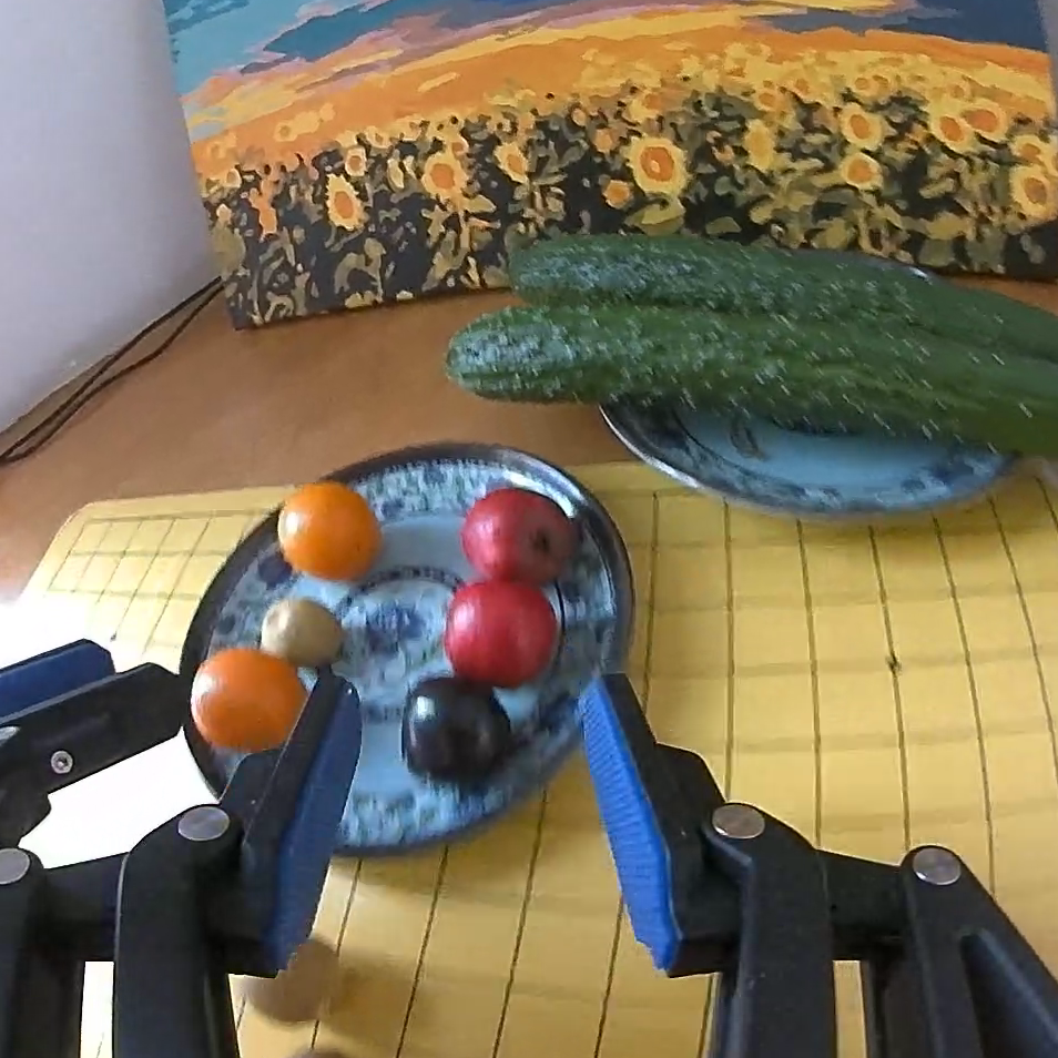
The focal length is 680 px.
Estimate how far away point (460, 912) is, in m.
0.151
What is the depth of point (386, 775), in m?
0.178
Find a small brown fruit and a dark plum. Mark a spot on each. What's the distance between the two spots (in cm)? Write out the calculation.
Small brown fruit: pixel (301, 630), depth: about 19.7 cm
Dark plum: pixel (456, 728), depth: about 15.7 cm
Gap in the image plane: about 5.0 cm
Depth gap = 19.7 - 15.7 = 4.0 cm
Straight-line distance = sqrt(gap in the image plane^2 + depth gap^2) = sqrt(5.0^2 + 4.0^2) = 6.4 cm
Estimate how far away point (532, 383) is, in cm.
22.4
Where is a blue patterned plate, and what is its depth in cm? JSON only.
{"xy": [598, 572], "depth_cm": 19.6}
